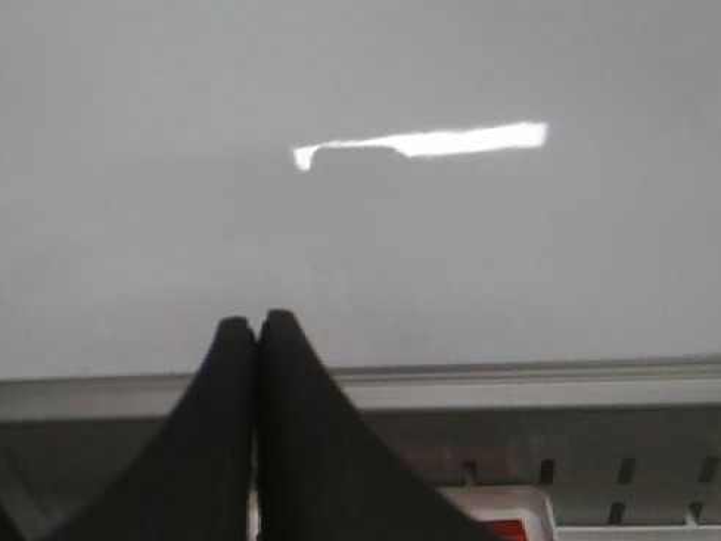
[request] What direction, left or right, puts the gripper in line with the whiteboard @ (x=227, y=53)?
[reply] left
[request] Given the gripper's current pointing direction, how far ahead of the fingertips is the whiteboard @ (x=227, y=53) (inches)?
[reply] 7.9
